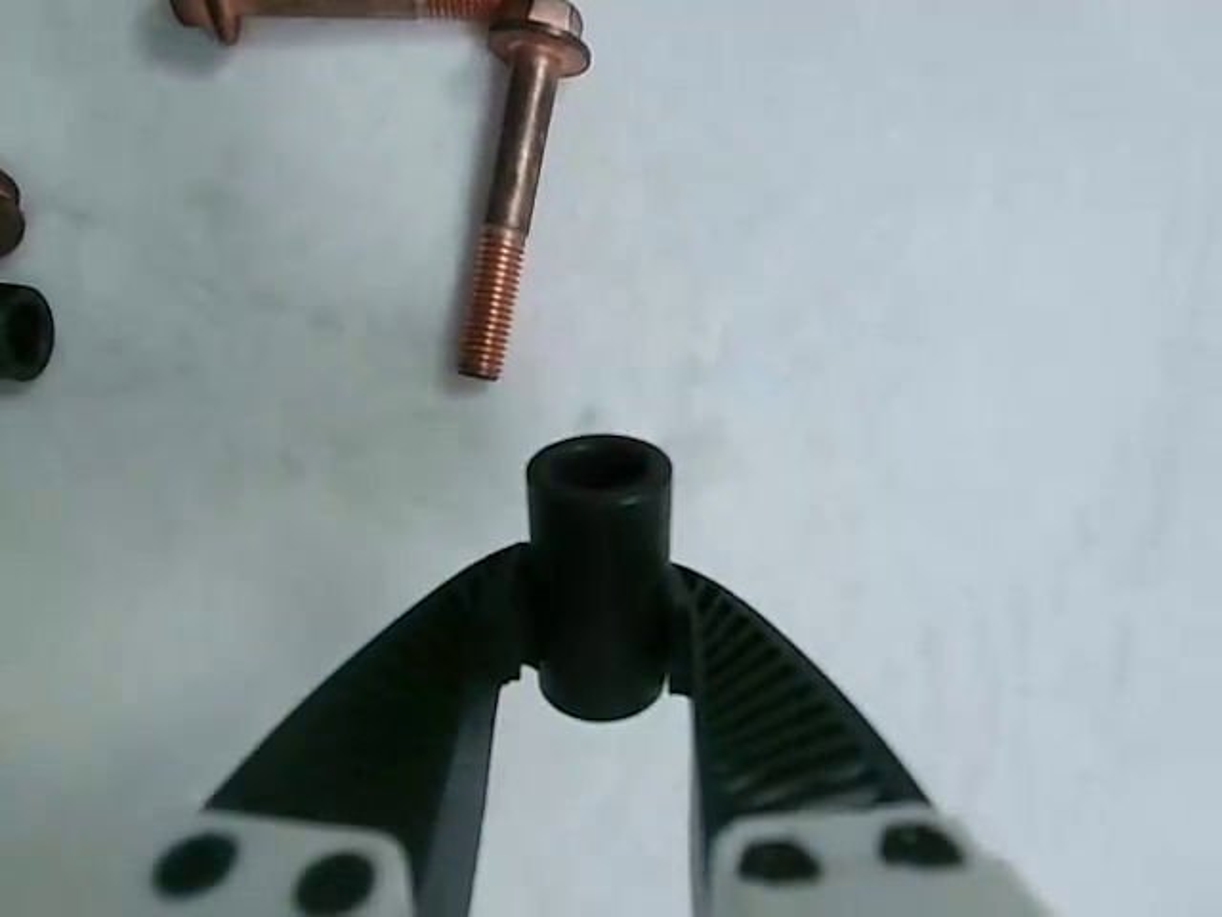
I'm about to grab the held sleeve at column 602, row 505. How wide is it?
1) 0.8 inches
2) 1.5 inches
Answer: 1)
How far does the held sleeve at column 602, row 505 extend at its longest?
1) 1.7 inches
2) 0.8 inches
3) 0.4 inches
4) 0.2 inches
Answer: 1)
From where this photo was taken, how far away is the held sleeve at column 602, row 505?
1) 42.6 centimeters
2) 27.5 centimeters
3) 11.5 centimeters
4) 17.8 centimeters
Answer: 3)
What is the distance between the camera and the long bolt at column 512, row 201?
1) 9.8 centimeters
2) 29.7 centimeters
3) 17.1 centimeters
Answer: 3)
